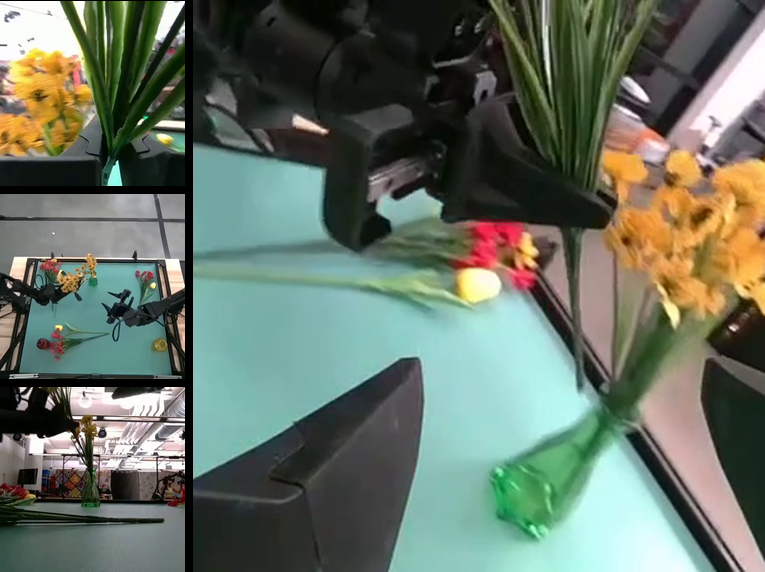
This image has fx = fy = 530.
- If I'm the end effector, what's the offset to the vase near (x=536, y=481) from my fingertips? No need to be exact.
- 0 inches to the left, then 8 inches down, then 8 inches forward.
